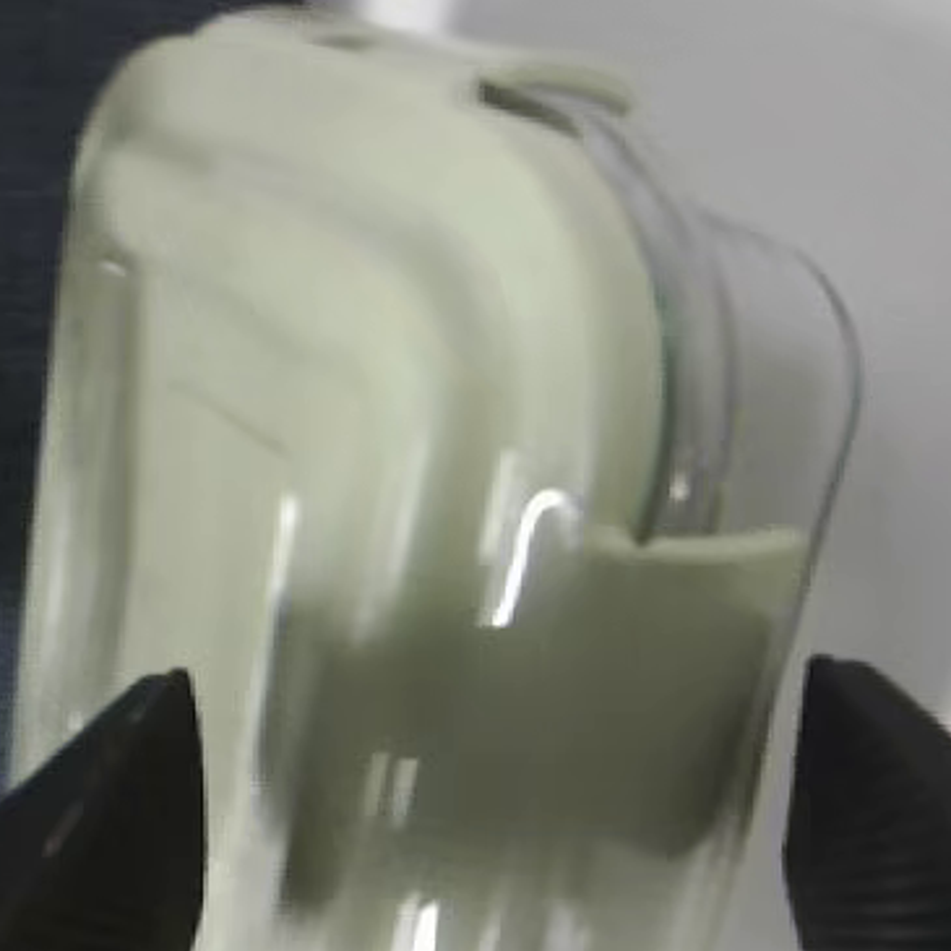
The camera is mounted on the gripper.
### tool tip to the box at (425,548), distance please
That's about 27 millimetres.

